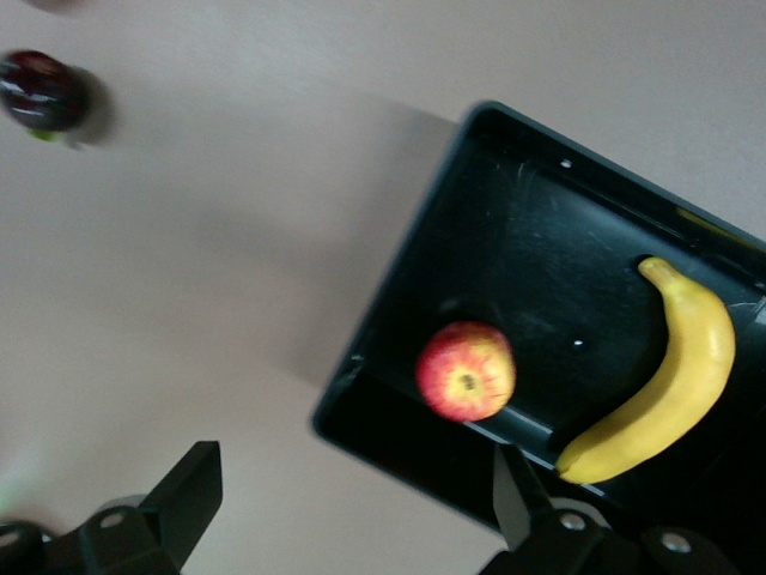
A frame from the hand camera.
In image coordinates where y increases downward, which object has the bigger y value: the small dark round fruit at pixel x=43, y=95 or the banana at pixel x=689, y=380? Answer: the banana
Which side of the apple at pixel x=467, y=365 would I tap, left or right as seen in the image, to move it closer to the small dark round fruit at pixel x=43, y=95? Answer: right
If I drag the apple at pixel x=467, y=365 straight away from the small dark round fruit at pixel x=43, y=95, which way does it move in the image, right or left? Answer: right
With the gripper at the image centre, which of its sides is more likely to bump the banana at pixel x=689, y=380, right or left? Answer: right
